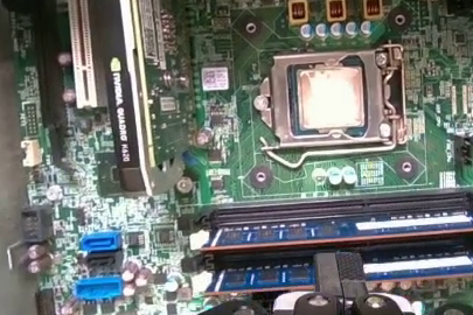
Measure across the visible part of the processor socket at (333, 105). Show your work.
Physical size ≈ 7.3 cm
Endpoints: (260, 112), (403, 99)
Size in the image = √((403 − 260)² + (112 − 99)²) = 144 px
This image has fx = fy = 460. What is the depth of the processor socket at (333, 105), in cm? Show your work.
Depth = focal length × physical size ÷ size in the image = 460 × 7.3 ÷ 144 = 23.3 cm
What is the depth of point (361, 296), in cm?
12.5
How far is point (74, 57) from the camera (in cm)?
21.6
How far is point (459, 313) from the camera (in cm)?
11.0
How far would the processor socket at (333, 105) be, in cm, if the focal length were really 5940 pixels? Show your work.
Depth = focal length × physical size ÷ size in the image = 5940 × 7.3 ÷ 144 = 301.1 cm
